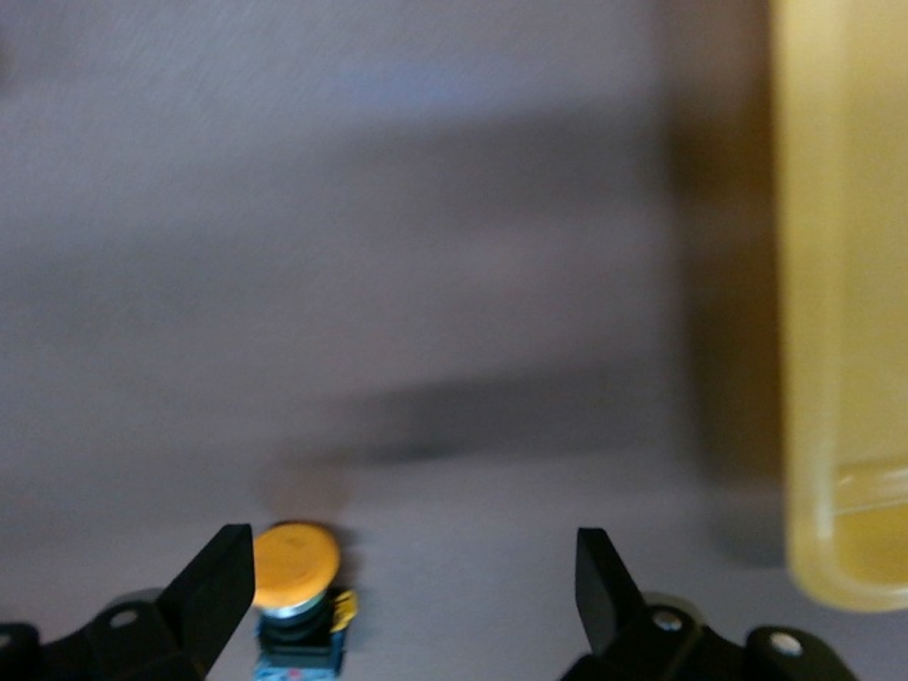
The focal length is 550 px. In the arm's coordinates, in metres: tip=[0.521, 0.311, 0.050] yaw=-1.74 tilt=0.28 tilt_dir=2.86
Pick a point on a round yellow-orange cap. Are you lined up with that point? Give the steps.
Round yellow-orange cap: at (298, 554)
Spot straight below the gripper: (432, 443)
Gap right in the image ≈ -0.054 m
Gap up in the image ≈ -0.042 m
Image right, in the arm's axes = (cos(yaw), sin(yaw)) = (cos(-1.74), sin(-1.74)) = (-0.168, -0.986)
Image up, in the arm's axes = (-sin(yaw), cos(yaw)) = (0.986, -0.168)
Move = gap right × image right + gap up × image up = -0.054 × (-0.168, -0.986) + (-0.042) × (0.986, -0.168) = (-0.032, 0.060) m
New position = tip + move = (0.521, 0.311) + (-0.032, 0.060) = (0.489, 0.371) m
Distance to move = √((-0.032)² + 0.060²) = 0.068 m
Lined up (within 0.02 m)? 0.068 ≥ 0.02, so no
